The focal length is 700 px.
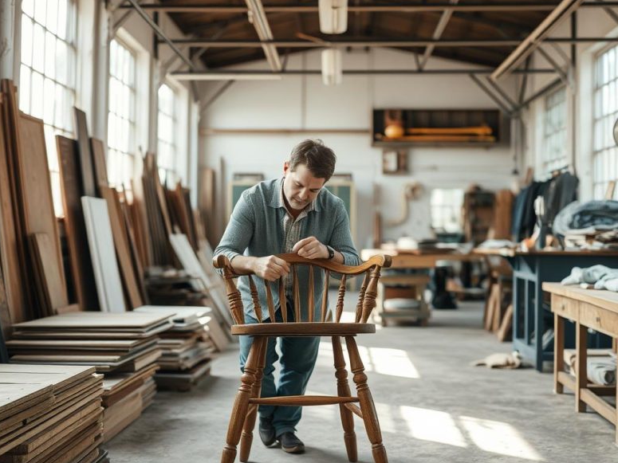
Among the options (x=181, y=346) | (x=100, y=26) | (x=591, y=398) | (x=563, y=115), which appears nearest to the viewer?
(x=591, y=398)

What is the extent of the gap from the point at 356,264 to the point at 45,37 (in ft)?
15.3

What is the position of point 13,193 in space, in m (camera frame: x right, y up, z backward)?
(-1.99, 0.26, -4.73)

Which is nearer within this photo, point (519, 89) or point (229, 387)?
point (229, 387)

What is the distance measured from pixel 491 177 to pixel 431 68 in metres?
2.59

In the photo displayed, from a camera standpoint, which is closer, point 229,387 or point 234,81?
point 229,387

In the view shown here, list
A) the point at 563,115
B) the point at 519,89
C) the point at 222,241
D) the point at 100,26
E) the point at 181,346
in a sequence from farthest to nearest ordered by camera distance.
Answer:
the point at 519,89 > the point at 563,115 > the point at 100,26 > the point at 181,346 > the point at 222,241

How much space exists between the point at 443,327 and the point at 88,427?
650cm

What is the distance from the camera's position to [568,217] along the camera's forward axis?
6.26 m

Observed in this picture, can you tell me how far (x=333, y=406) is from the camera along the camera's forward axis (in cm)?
452

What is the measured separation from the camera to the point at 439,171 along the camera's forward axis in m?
14.6

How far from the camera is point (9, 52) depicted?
16.8 feet

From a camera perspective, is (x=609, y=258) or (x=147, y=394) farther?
(x=609, y=258)

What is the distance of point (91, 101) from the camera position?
7177 millimetres

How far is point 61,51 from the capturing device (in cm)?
687

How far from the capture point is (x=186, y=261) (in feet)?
27.2

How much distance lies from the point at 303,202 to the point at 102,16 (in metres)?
5.23

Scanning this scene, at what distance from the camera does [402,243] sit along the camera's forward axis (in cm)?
1003

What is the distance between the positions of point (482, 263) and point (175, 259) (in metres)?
7.64

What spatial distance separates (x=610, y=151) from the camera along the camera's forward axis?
985cm

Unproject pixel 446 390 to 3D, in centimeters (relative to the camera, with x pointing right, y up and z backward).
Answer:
(99, -116, -509)

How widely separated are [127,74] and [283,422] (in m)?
6.90

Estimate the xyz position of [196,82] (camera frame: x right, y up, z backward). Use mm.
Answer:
(-2179, 2890, -13642)
